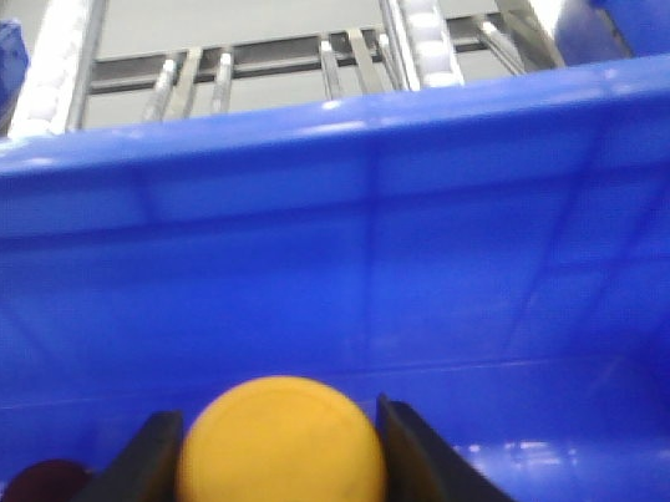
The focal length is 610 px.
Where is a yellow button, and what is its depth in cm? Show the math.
Position in the image: (280, 472)
Edges: (177, 483), (385, 483)
Size in pixels = 385 - 177 = 208 px
Physical size: about 3.5 cm
Depth = focal length * physical size / size in pixels = 610 * 3.5 / 208 = 10.3 cm
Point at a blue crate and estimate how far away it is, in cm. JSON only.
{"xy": [450, 249], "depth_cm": 21.7}
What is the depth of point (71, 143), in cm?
18.0
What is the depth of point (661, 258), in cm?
22.9
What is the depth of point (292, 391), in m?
0.11
